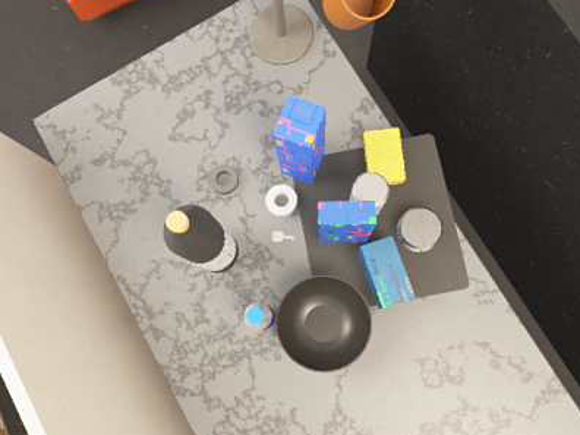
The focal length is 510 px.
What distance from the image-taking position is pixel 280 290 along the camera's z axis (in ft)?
3.349

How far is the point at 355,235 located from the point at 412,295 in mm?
152

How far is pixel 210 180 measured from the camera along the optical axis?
3.471 ft

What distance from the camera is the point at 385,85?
181.3 cm

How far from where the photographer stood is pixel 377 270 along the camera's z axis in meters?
0.948

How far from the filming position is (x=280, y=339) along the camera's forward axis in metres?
0.937

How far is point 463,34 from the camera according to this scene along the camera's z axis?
3.955ft

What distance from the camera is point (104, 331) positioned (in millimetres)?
1043

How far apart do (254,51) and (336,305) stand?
57.8 centimetres

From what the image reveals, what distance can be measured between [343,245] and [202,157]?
1.155 ft

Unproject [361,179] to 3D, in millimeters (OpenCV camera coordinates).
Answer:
(130, -68, 933)

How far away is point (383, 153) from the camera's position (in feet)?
3.394

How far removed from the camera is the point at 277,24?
1.076 m

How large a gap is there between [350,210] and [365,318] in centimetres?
23.2

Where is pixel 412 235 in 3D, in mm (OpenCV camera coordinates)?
(239, 36, 994)

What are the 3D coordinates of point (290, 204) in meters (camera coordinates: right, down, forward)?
(0.002, -0.025, 1.038)
